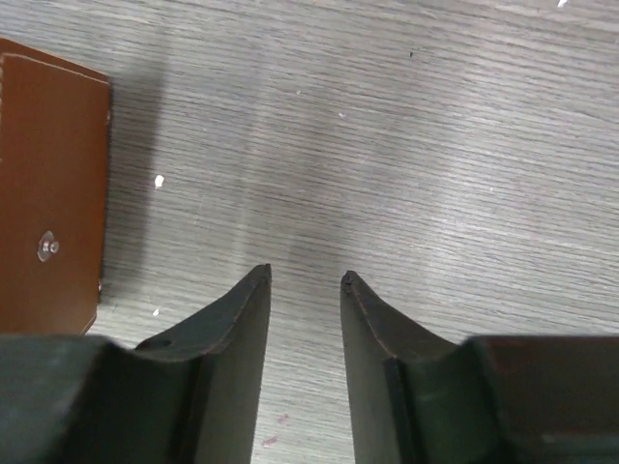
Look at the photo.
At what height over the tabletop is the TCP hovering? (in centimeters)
1.9 centimeters
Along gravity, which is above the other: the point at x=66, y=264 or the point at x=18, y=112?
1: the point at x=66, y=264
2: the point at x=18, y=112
2
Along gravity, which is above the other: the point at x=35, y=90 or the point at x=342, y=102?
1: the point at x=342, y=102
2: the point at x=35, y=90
2
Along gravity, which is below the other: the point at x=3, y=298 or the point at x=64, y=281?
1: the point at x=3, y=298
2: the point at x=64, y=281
2
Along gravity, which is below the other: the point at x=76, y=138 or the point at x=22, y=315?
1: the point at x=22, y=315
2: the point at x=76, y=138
2
